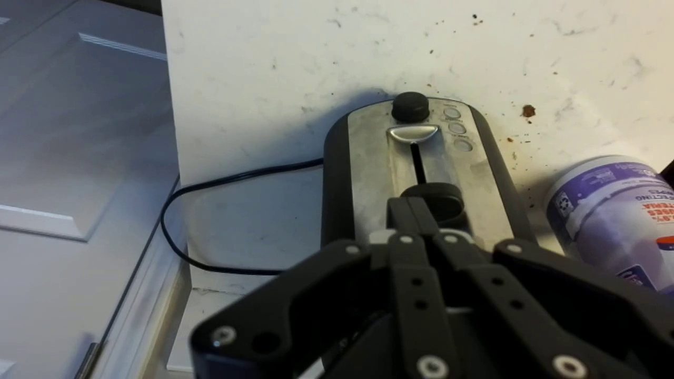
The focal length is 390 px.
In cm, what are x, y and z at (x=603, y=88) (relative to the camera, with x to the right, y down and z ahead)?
(22.6, -8.8, 33.1)

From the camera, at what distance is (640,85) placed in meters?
0.33

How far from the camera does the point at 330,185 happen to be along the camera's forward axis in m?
0.28

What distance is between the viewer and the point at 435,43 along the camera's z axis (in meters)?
0.31

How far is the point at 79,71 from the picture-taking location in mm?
908

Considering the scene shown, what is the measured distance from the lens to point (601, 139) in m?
0.37

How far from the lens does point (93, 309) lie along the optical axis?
531 mm

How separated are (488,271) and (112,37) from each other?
1.22 m

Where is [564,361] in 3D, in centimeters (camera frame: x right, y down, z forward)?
(4.1, 3.1, 7.0)

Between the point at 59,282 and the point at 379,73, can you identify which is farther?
the point at 59,282

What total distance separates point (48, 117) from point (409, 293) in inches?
36.55

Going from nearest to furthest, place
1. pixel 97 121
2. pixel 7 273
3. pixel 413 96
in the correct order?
1. pixel 413 96
2. pixel 7 273
3. pixel 97 121

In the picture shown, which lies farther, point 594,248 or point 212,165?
point 212,165

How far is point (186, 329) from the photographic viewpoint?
1.716 ft

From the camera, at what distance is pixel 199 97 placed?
34.2 centimetres

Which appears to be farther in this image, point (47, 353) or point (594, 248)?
point (47, 353)

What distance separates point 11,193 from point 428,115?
2.284ft

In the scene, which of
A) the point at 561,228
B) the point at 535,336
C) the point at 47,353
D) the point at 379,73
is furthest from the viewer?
the point at 47,353

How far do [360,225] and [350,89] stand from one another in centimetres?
14.8

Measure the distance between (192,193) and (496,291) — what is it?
0.39 metres

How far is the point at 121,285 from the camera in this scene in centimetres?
56.3

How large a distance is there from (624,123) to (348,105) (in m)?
0.25

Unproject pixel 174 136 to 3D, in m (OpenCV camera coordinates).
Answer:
(-0.348, -0.114, 0.815)
